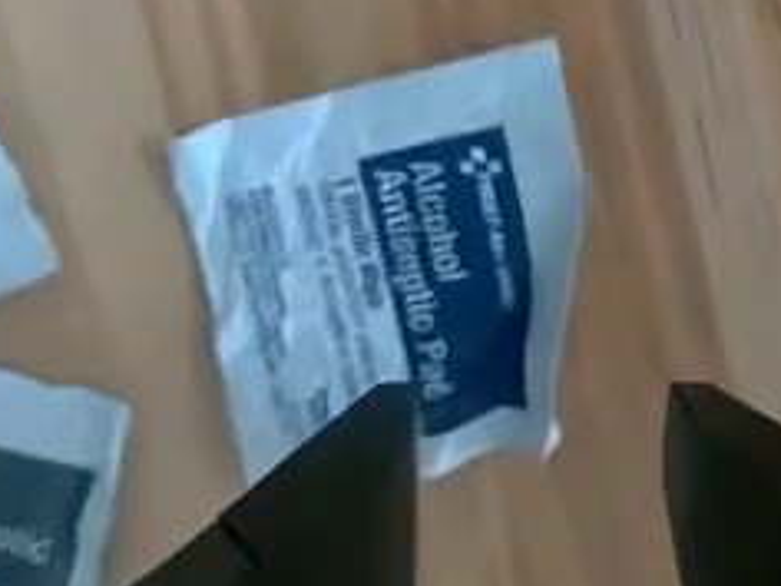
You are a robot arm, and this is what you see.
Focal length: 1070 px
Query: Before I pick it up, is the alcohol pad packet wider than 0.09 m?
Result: no
